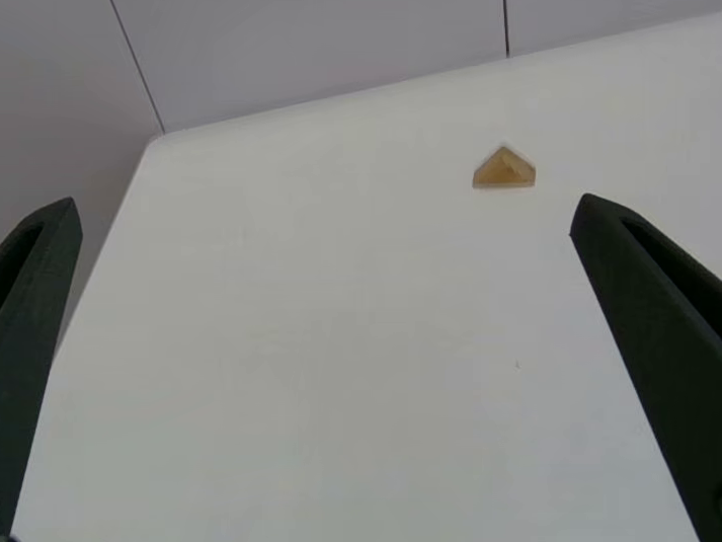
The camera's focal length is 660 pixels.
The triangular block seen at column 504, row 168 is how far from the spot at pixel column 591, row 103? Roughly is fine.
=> The segment joining the spot at pixel column 591, row 103 and the triangular block seen at column 504, row 168 has a length of 143 mm.
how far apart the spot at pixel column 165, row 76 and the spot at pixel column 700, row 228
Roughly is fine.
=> A straight line from the spot at pixel column 165, row 76 to the spot at pixel column 700, row 228 would be 546 mm long.
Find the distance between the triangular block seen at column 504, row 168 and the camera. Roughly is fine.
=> Along the camera's viewing axis, the triangular block seen at column 504, row 168 is 532 mm out.
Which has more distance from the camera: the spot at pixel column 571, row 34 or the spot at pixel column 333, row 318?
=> Out of the spot at pixel column 333, row 318 and the spot at pixel column 571, row 34, the one further from the camera is the spot at pixel column 571, row 34.
